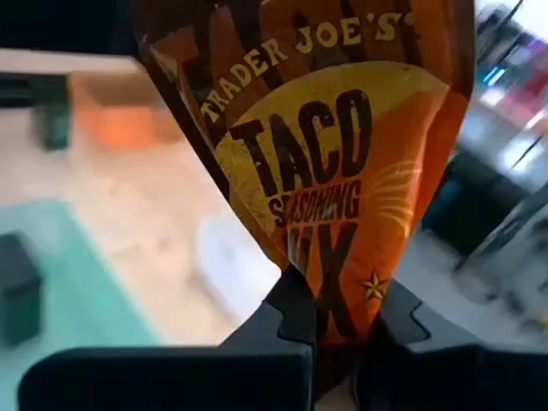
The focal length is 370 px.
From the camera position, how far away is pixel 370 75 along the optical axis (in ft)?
0.25

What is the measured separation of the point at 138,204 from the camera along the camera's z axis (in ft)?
1.68

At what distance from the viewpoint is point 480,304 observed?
6.803 ft

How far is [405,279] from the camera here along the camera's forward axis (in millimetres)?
2009

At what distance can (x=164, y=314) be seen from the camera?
40.3 centimetres

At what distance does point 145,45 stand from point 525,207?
259.7cm

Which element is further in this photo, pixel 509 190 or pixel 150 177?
pixel 509 190

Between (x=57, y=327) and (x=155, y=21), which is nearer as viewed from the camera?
(x=155, y=21)

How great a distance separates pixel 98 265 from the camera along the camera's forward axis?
13.78 inches

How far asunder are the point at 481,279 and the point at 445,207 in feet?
1.67

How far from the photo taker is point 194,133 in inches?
3.75

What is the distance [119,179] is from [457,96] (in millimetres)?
530

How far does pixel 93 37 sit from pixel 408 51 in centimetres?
142.5

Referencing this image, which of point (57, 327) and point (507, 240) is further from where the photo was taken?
point (507, 240)

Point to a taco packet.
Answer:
(317, 148)

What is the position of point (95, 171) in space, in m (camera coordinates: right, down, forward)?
(-0.249, -0.047, 0.531)

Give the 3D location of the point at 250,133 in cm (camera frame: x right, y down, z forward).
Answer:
(-0.5, -1.7, 8.8)

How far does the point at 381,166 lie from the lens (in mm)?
76
